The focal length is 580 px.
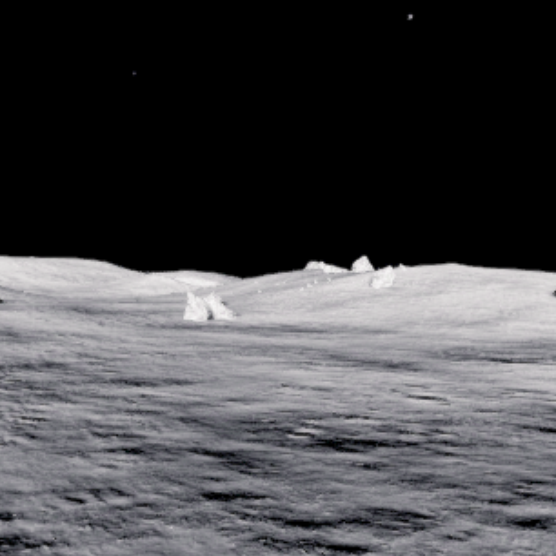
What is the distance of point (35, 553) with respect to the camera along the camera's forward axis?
8532 mm

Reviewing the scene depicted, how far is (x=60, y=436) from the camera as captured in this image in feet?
50.5

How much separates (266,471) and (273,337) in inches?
1464

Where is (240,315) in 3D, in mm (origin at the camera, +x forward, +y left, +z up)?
(69189, 4335, -4687)

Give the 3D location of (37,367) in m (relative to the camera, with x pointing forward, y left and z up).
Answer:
(28.31, 11.59, -4.45)

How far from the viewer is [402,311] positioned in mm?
67567

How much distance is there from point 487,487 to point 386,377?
56.3 feet

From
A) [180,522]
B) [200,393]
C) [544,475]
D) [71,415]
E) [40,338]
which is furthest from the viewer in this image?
[40,338]

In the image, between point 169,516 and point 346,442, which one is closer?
point 169,516

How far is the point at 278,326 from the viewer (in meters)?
60.2

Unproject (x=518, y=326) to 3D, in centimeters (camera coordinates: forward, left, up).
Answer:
(5897, -2475, -515)

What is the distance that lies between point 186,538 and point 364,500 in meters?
3.77

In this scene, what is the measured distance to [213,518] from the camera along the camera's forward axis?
33.1ft

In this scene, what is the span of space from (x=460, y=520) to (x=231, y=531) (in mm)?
4159

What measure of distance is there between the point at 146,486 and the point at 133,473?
0.93 meters

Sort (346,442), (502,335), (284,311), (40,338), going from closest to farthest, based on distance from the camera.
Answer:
(346,442)
(40,338)
(502,335)
(284,311)

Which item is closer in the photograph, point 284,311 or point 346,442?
point 346,442

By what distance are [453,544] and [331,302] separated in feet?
216

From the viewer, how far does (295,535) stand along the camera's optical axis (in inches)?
374

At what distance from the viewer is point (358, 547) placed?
9081mm

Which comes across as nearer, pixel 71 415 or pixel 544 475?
pixel 544 475

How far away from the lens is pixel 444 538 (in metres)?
9.55

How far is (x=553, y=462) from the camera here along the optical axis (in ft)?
48.0
